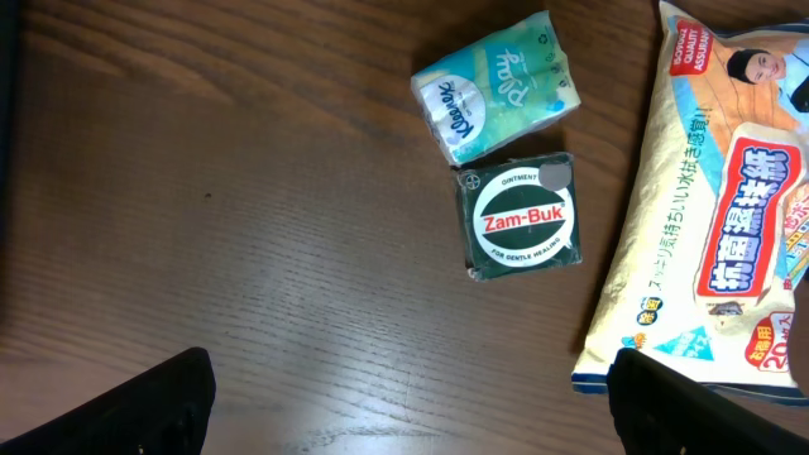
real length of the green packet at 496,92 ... 0.08 m.
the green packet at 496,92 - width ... 0.05 m.
